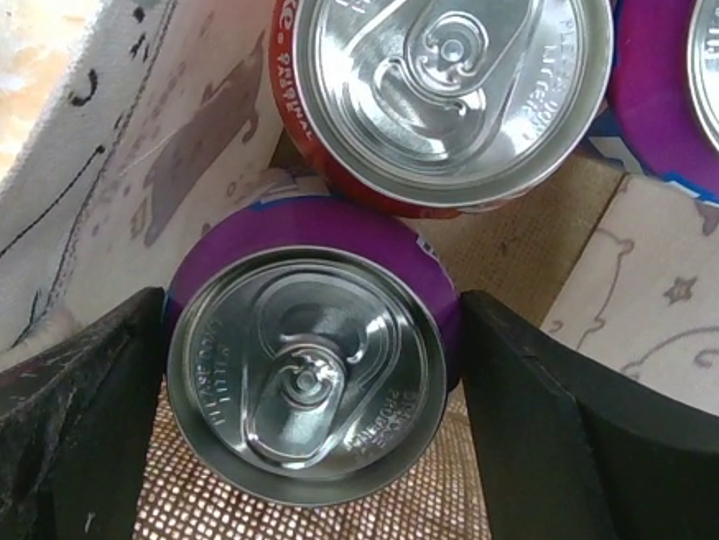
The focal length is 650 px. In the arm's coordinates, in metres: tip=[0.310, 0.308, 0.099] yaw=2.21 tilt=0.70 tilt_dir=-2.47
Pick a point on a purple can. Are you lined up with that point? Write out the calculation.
Purple can: at (313, 308)
Spot straight below the gripper: (317, 303)
Gap right in the picture: about 0.001 m
Gap up in the picture: about 0.009 m
Picture right, in the arm's axes = (cos(yaw), sin(yaw)) = (cos(2.21), sin(2.21)) = (-0.597, 0.803)
Picture up, in the arm's axes = (-sin(yaw), cos(yaw)) = (-0.803, -0.597)
Move = gap right * picture right + gap up * picture up = 0.001 * (-0.597, 0.803) + 0.009 * (-0.803, -0.597) = (-0.008, -0.005) m
Goal = tip + move = (0.310, 0.308) + (-0.008, -0.005) = (0.302, 0.303) m
Length of the move = sqrt((-0.008)^2 + (-0.005)^2) = 0.009 m
Lined up (within 0.02 m)? 0.009 < 0.02, so yes
